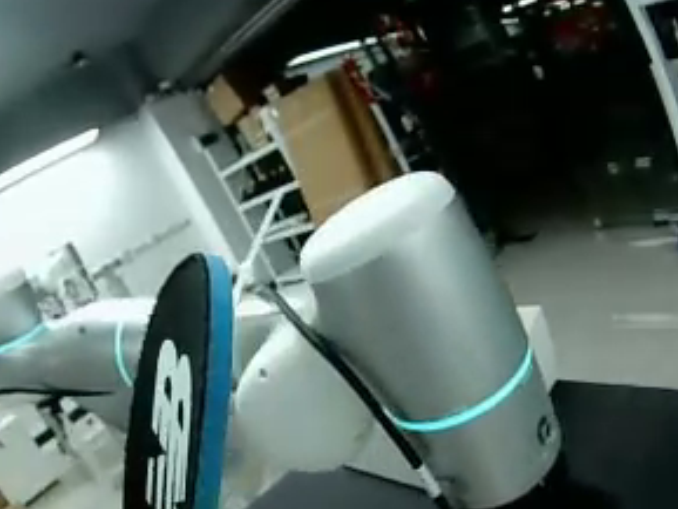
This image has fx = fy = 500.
### Depth reading at the surface at x=378, y=139 (feet)? Roughly is fine. Format: JSON
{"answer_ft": 12}

### Could you check if the surface at x=353, y=87 is closer to the camera than 20 ft? Format: JSON
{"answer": true}

### How distant is the surface at x=59, y=214 from the surface at x=355, y=76 (feet)? Roughly is fine. Format: JSON
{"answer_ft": 10}

### Is the surface at x=409, y=402 nearer than 0.6 ft to the camera or not? Format: JSON
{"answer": false}

### Calculate the distance from the surface at x=409, y=402 to the surface at x=245, y=238. (in feet) Roughly is fine. Format: JSON
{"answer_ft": 17}

### What is the true 3D distance from the surface at x=12, y=493 to the surface at x=353, y=87 (feet)? Roughly is fine. Format: JSON
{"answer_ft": 13}

